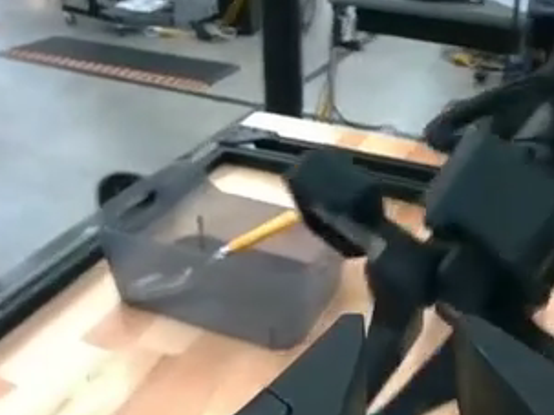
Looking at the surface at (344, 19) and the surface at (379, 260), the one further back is the surface at (344, 19).
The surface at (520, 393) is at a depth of 2.8 inches.
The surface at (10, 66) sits 151.2 inches from the camera.
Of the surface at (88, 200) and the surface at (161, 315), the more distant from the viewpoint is the surface at (88, 200).
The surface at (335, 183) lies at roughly 10.3 inches from the camera.
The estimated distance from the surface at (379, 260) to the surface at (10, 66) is 159.1 inches.
